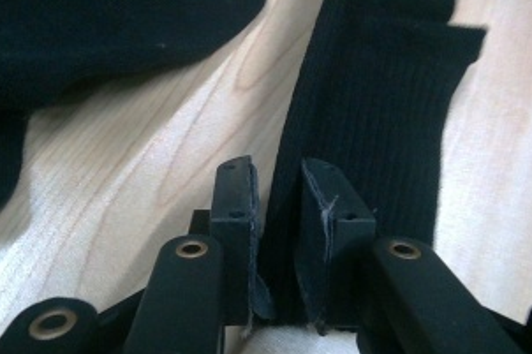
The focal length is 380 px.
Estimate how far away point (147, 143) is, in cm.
12.4
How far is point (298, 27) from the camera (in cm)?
15.3
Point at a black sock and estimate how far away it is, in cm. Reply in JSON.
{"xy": [388, 59], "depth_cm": 13.8}
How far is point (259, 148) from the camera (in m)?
0.129
